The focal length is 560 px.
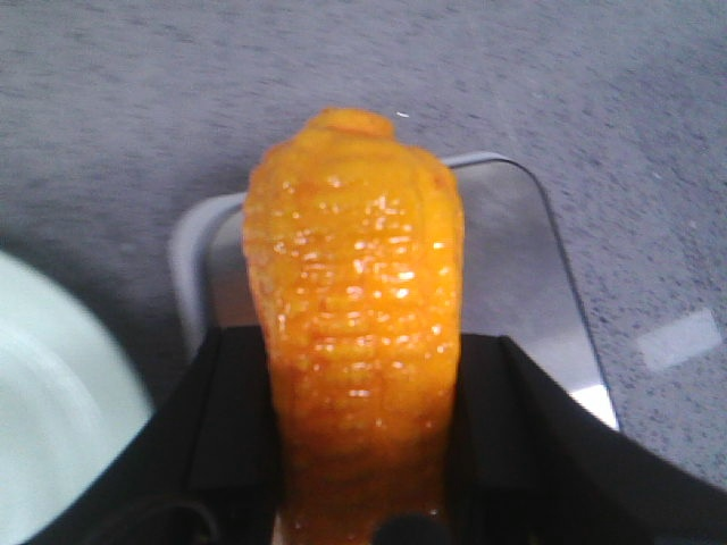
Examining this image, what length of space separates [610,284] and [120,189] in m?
0.218

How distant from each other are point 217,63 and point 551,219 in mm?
150

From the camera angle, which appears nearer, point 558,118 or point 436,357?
point 436,357

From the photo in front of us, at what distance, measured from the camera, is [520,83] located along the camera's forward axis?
0.279 meters

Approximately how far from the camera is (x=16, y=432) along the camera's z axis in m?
0.173

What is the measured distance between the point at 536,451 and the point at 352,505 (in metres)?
0.032

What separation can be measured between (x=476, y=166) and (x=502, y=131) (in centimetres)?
6.3

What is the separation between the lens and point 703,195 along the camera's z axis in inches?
11.73

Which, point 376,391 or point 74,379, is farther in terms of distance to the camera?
point 74,379

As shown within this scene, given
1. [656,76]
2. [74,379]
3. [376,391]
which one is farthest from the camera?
[656,76]

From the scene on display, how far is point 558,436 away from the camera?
79mm

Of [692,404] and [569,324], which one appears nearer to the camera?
[569,324]

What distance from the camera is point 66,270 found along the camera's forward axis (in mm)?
193

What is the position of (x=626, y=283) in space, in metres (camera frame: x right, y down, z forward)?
(0.126, 0.017, 0.269)

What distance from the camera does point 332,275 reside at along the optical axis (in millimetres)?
90

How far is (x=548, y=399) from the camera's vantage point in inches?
3.49

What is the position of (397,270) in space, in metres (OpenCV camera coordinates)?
(0.005, 0.004, 0.092)

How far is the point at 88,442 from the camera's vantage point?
17.3cm

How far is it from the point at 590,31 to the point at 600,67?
0.022 m

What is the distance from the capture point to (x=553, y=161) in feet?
0.898

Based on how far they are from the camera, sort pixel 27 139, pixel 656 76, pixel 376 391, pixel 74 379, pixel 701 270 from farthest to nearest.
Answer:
pixel 656 76 > pixel 701 270 > pixel 27 139 > pixel 74 379 > pixel 376 391

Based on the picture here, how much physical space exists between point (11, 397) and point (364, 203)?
147 millimetres

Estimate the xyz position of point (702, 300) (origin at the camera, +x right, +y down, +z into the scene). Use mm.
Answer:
(169, 26, 281)
